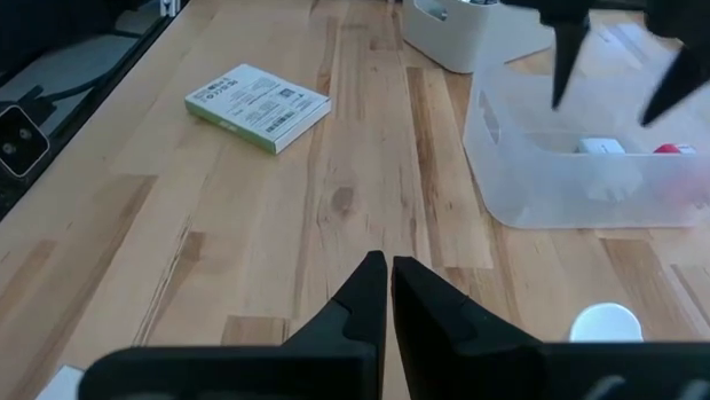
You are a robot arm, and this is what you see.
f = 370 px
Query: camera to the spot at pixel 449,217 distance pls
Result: ~11.5 in
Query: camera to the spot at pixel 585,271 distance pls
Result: ~10.3 in
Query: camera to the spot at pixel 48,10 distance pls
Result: ~80.8 in
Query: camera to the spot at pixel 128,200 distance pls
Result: ~11.5 in
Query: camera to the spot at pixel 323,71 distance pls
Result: ~17.2 in
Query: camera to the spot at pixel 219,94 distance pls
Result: ~14.5 in
